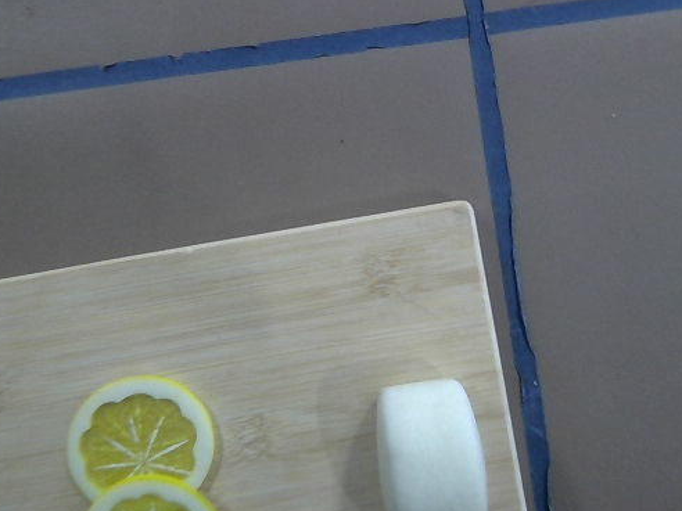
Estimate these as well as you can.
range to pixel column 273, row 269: 271 mm
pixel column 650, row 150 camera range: 281 mm
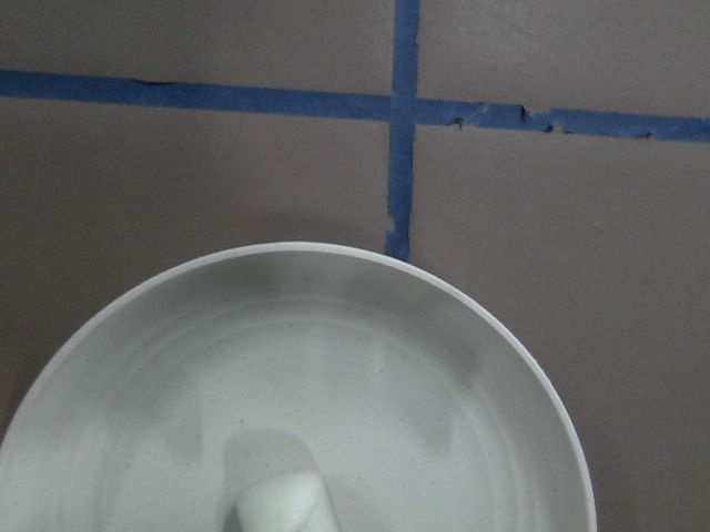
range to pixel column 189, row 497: 211 mm
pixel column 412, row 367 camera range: 213 mm
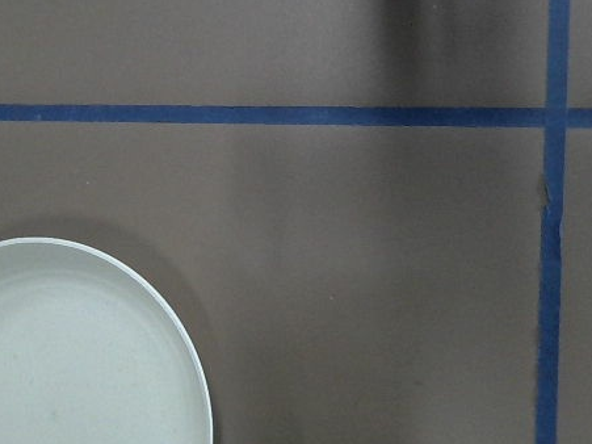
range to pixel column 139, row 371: 334 mm
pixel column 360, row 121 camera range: 325 mm
